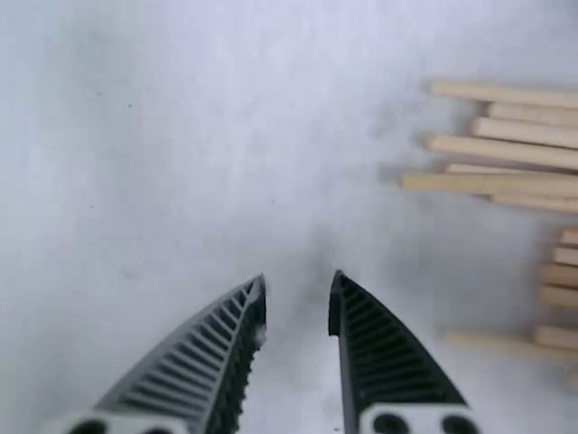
How far back from the lens is the point at (315, 295)? Answer in a sentence. Answer: The camera sees the point at (315, 295) at a depth of 15.6 centimeters.
Can you estimate how far the point at (265, 214) is from the point at (310, 224)? Answer in a sentence. Answer: Measured point to point, the point at (310, 224) and the point at (265, 214) are 1.8 centimeters apart.
Okay, the point at (553, 99) versus the point at (265, 214): which one's closer to the camera? Answer in a sentence. Answer: The point at (553, 99) and the point at (265, 214) differ in depth, and the closer of them is the point at (553, 99).
The point at (553, 99) from the point at (309, 212), distance? Answer in a sentence. Answer: The distance separating the point at (553, 99) and the point at (309, 212) is roughly 8.7 centimeters.
How much is the distance from the point at (315, 295) to the point at (560, 25)? Answer in a sentence. Answer: The distance separating the point at (315, 295) and the point at (560, 25) is roughly 12.4 centimeters.
Distance of the point at (310, 224) from the lens? Answer in a sentence. Answer: The estimated depth of the point at (310, 224) from the camera is 15.5 centimeters.
distance from camera to the point at (560, 25)? Answer in a sentence. Answer: In this image, the depth of the point at (560, 25) is roughly 13.4 centimeters.
Please tell me the depth of the point at (545, 91) as seen from the camera. Answer in a sentence. Answer: The distance from the camera to the point at (545, 91) is 13.0 centimeters.
